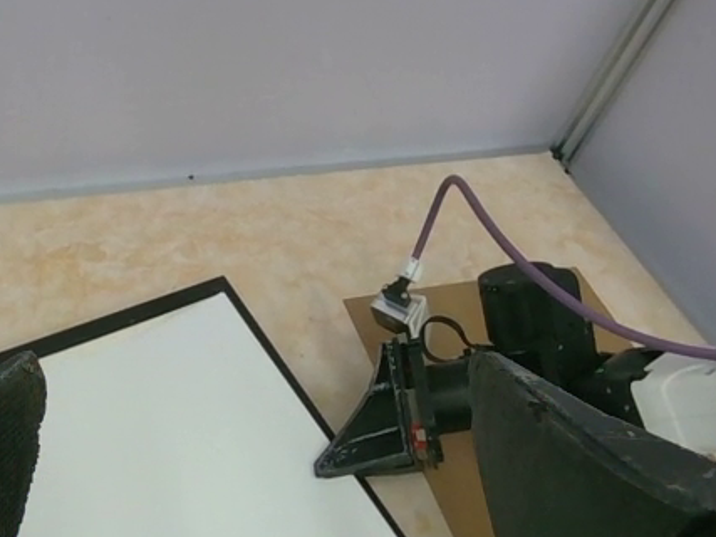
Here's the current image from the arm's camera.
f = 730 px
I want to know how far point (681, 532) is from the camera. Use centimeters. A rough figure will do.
8 centimeters, roughly.

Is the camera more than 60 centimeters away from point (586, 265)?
yep

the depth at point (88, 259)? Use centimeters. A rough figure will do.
The camera is 70 centimeters from point (88, 259).

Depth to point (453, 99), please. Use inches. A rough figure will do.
Roughly 36 inches from the viewpoint.

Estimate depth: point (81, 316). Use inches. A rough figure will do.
I'd estimate 26 inches.

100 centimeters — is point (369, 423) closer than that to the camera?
yep

